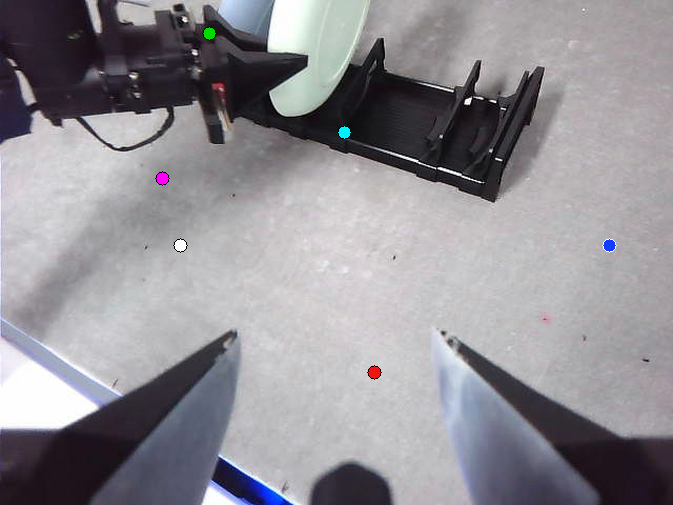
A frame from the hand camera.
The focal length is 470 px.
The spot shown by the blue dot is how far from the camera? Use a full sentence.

The depth of the spot shown by the blue dot is 47.0 cm.

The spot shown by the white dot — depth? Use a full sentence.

The estimated depth of the spot shown by the white dot from the camera is 56.4 cm.

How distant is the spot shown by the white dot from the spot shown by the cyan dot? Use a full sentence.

The actual distance between the spot shown by the cyan dot and the spot shown by the white dot is close to 23.5 cm.

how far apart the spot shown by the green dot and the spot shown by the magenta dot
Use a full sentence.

Measured in 3D, the distance from the spot shown by the green dot to the spot shown by the magenta dot is 24.4 cm.

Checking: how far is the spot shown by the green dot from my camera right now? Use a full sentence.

From the viewpoint of this photo, the spot shown by the green dot is 41.7 cm away.

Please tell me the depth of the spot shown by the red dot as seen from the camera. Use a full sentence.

The estimated depth of the spot shown by the red dot from the camera is 46.6 cm.

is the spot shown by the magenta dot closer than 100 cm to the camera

Yep.

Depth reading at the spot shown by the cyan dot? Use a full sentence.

From the lens, the spot shown by the cyan dot is about 54.3 cm away.

